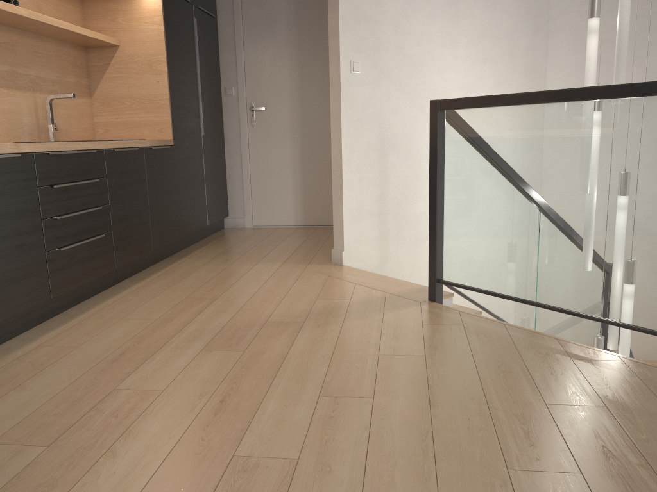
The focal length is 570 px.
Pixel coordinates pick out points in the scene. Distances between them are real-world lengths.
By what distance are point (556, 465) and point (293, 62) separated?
4.36 metres

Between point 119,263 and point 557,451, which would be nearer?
point 557,451

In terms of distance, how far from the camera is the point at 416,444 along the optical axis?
1573 millimetres

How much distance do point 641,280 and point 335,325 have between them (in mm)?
1246

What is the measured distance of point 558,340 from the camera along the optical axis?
91.5 inches

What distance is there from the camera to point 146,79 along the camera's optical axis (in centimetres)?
407

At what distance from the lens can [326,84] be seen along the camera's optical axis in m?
5.11

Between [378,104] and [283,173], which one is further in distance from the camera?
[283,173]

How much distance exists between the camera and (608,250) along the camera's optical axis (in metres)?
2.17

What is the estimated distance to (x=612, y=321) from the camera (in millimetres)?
2183

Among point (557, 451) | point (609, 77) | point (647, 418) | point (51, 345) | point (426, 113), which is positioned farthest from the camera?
point (609, 77)

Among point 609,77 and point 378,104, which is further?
point 609,77

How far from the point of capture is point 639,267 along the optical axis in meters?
2.08

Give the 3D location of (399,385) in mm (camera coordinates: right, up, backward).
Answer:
(243, -478, -1948)

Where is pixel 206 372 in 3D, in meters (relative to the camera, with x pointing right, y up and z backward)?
(-0.45, -0.47, -2.10)

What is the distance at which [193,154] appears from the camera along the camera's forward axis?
454 centimetres

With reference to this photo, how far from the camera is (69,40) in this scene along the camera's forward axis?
12.4 feet

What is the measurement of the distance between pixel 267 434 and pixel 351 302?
4.40 feet

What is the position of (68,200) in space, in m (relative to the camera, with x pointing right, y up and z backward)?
(-1.30, 0.23, -2.86)

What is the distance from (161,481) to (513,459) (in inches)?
35.8

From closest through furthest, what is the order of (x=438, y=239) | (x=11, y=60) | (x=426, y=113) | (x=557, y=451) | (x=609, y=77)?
(x=557, y=451) → (x=438, y=239) → (x=11, y=60) → (x=426, y=113) → (x=609, y=77)

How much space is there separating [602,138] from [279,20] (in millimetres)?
3647

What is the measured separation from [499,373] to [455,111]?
1.26m
